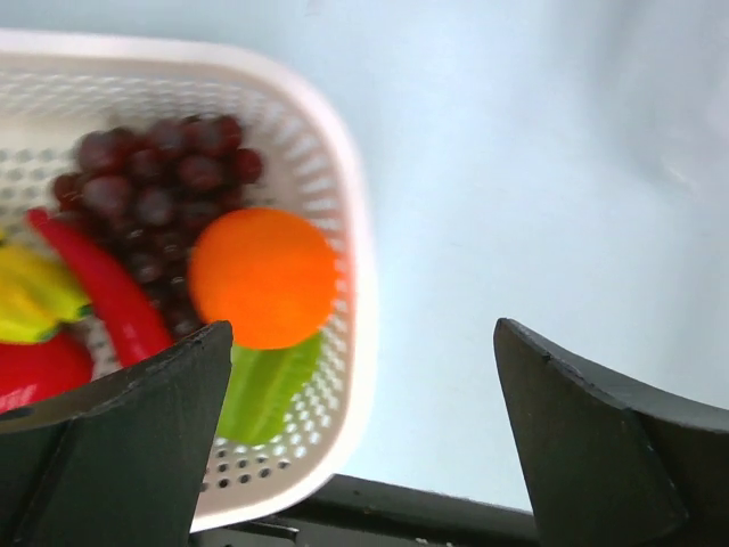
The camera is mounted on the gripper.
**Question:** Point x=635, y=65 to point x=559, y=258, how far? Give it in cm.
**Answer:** 16.1 cm

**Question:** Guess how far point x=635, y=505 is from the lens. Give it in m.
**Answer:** 0.073 m

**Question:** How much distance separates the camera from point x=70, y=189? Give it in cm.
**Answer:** 21.6 cm

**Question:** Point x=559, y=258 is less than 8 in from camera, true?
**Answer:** no

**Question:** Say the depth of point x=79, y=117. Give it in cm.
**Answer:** 24.6 cm

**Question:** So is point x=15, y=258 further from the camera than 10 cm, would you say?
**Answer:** yes

